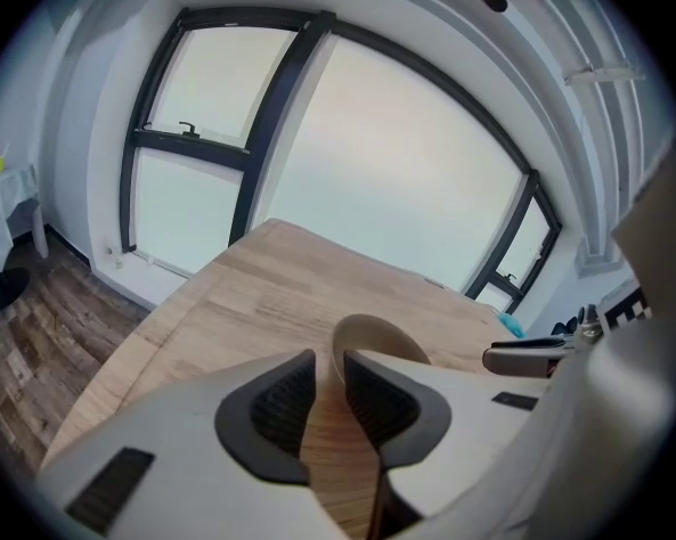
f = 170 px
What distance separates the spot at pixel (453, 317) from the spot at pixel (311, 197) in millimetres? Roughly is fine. 783 mm
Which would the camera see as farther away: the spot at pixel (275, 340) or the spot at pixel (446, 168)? The spot at pixel (446, 168)
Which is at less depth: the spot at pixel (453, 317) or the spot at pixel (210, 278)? The spot at pixel (210, 278)
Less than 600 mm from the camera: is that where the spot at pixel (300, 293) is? Yes
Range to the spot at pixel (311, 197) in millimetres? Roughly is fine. 820 mm
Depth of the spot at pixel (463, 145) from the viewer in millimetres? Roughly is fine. 724 mm
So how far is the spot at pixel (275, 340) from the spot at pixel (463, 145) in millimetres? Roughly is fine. 1237 mm
